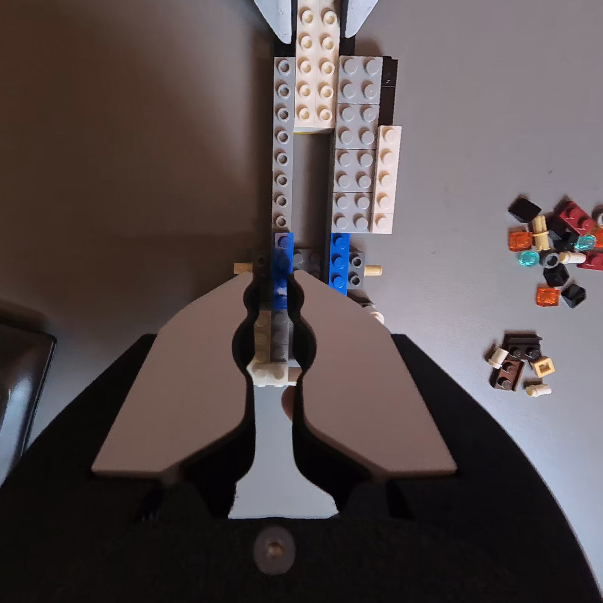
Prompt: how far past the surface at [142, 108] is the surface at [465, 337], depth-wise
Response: 4.1 cm

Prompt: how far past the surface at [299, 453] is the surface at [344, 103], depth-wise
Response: 6.1 cm

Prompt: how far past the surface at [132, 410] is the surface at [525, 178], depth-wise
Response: 9.6 cm

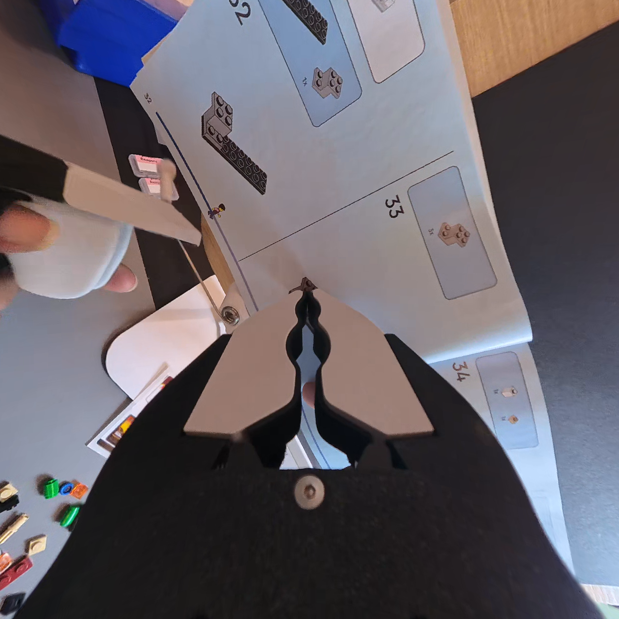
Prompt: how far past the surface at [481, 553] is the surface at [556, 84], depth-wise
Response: 4.5 cm

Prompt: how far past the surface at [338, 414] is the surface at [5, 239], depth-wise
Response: 2.4 cm

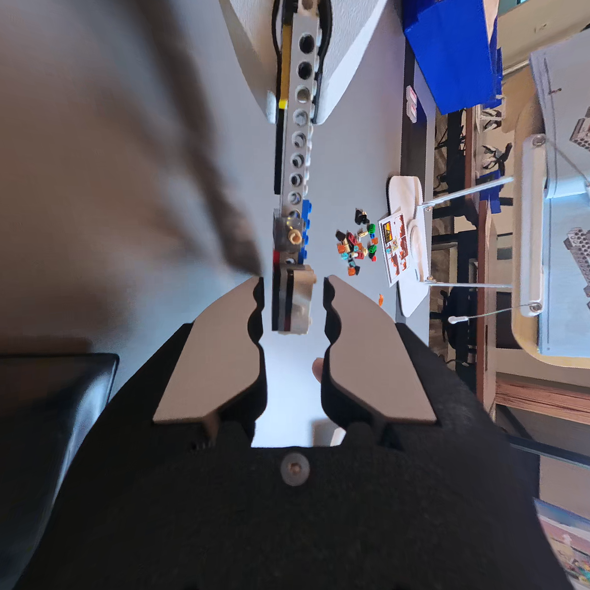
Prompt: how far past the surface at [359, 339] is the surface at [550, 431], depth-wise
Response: 262.1 cm

